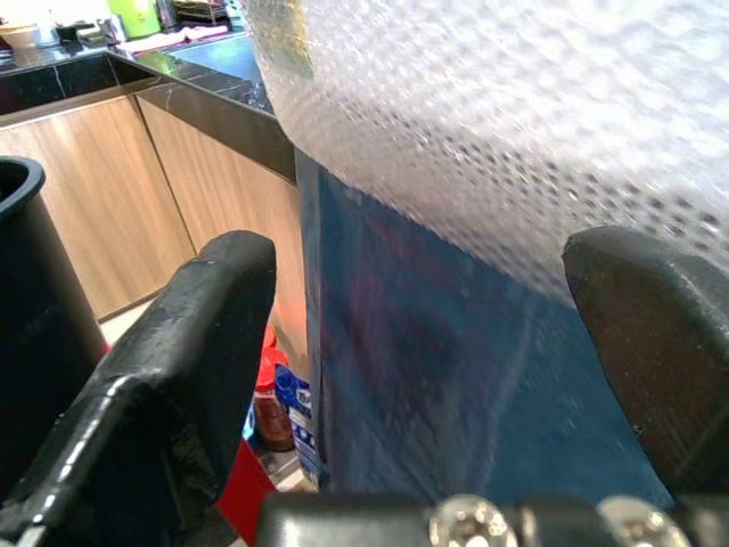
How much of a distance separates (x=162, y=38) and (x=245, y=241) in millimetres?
1141

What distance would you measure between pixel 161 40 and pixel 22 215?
2.796 ft

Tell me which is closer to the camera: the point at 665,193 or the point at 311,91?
the point at 665,193

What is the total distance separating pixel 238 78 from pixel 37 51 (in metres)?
0.66

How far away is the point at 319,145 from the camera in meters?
0.26

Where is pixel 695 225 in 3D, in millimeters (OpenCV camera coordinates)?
(88, -11, 121)

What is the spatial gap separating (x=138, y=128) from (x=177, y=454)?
1222 mm

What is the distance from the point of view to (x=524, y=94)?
0.14 metres

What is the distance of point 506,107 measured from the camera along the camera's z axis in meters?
0.15

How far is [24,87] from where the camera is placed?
93.7 cm

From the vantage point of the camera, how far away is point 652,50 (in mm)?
107

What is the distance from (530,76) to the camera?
0.13 meters

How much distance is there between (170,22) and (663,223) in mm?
1247

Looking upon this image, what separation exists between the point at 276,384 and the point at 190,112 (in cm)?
51.7

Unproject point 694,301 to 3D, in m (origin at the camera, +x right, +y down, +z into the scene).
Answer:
(0.046, 0.005, 0.064)

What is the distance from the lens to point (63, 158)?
107.4 cm

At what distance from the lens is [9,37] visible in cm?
106.8

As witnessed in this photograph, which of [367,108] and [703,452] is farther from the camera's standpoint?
[367,108]

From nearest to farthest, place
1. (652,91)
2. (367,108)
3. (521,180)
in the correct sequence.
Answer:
(652,91) → (521,180) → (367,108)

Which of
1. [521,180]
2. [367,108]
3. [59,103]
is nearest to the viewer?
[521,180]

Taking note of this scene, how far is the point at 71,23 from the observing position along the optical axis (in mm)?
1107

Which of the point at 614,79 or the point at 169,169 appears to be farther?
the point at 169,169

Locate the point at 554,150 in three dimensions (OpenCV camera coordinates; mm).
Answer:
(58, -36, 141)
